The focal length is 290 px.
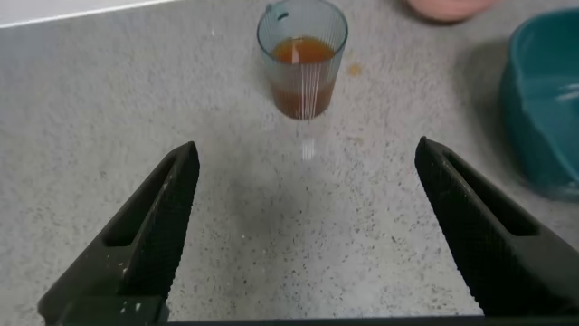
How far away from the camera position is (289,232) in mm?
305

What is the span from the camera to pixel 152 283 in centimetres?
7.7

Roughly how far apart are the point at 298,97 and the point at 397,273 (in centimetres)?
20.0

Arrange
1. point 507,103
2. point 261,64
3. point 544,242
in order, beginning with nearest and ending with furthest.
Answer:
point 544,242
point 507,103
point 261,64

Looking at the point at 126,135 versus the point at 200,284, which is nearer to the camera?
the point at 200,284

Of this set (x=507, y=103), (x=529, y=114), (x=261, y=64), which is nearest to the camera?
(x=529, y=114)

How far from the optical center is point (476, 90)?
355mm

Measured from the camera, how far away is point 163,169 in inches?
3.92

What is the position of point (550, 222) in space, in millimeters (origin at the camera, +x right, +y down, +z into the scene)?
(269, 61, 292)

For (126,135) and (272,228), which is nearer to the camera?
(272,228)

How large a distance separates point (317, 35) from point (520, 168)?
0.865 feet

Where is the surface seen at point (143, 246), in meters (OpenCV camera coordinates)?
(-0.036, 0.022, 0.074)

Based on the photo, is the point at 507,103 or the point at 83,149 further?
the point at 83,149

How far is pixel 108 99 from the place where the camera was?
1.266 ft

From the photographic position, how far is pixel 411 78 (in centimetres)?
36.7

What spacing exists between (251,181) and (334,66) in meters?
0.150

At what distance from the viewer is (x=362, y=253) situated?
293 mm

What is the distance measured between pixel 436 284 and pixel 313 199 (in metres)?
0.143

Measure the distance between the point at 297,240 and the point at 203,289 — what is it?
105mm

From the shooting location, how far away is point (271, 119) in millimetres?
358

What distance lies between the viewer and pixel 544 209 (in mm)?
297

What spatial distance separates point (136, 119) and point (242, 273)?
0.775ft

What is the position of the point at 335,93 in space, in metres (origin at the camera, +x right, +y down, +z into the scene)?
(0.064, -0.085, 0.366)
